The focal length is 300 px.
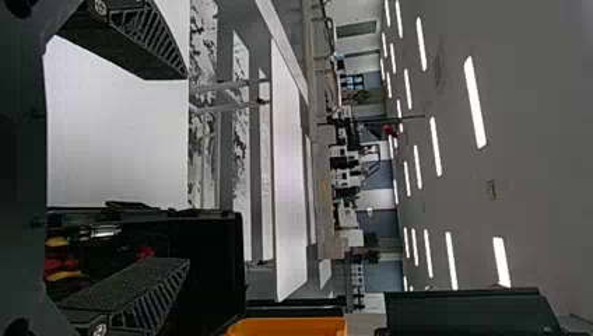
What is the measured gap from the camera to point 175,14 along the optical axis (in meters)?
0.66

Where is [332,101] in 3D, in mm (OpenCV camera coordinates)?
(789, -1667, 7780)

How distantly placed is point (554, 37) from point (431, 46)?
3665mm

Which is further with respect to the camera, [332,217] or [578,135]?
[332,217]

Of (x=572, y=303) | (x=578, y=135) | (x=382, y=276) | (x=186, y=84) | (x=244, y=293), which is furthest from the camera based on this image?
(x=382, y=276)

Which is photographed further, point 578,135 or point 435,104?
point 435,104

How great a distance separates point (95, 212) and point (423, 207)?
8222 millimetres

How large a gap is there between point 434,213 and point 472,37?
389.1 cm

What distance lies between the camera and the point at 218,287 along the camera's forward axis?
1.712ft

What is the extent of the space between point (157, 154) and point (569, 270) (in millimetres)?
3221

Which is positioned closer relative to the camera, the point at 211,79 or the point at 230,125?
the point at 211,79

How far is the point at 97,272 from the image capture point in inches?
15.73

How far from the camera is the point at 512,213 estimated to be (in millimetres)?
3298

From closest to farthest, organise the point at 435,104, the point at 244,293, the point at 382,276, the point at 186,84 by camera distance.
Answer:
the point at 244,293 < the point at 186,84 < the point at 435,104 < the point at 382,276

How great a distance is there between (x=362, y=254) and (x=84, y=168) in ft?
37.47

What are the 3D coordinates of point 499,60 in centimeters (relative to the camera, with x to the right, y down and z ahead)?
(221.6, -118.1, 336.0)

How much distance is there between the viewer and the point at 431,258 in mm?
7018

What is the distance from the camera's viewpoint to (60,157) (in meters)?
0.37

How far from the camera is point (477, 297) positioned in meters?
1.42

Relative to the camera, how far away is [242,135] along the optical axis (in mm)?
2891

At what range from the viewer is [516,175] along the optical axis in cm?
316.0

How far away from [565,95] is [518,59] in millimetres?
816

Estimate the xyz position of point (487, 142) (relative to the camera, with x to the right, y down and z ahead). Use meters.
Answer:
(2.350, -0.311, 3.813)
